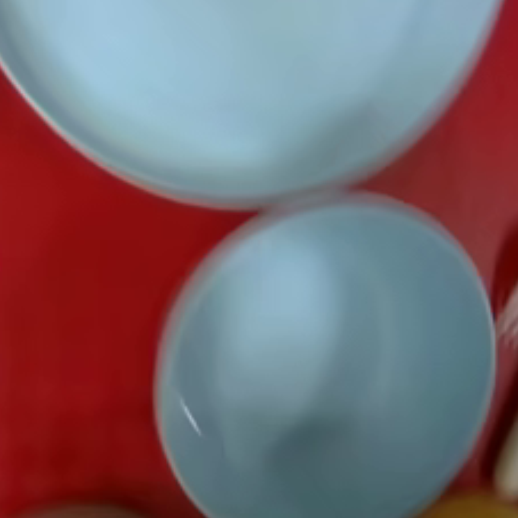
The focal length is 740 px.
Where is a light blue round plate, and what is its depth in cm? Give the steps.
Location: (243, 71)
Opposite edges: (10, 76), (462, 76)
Apparent size = 462 − 10 = 452 px
True size ≈ 15.1 cm
Distance = focal length × true size / apparent size = 740 × 15.1 / 452 = 24.7 cm
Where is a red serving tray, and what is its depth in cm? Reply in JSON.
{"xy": [39, 327], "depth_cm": 26.1}
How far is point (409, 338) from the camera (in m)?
0.273
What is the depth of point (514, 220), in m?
0.293
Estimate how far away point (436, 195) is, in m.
0.283
